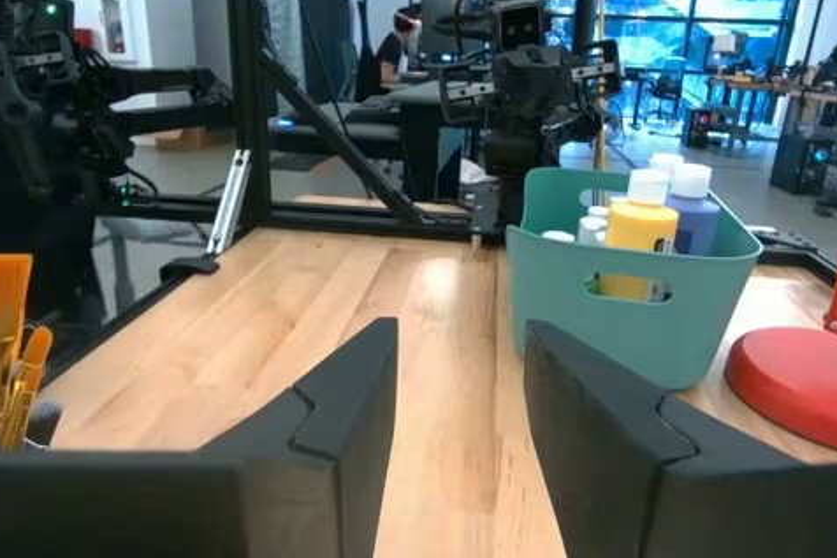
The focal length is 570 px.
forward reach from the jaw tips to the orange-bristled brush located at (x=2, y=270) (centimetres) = 6.0
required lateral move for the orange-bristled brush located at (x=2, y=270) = left
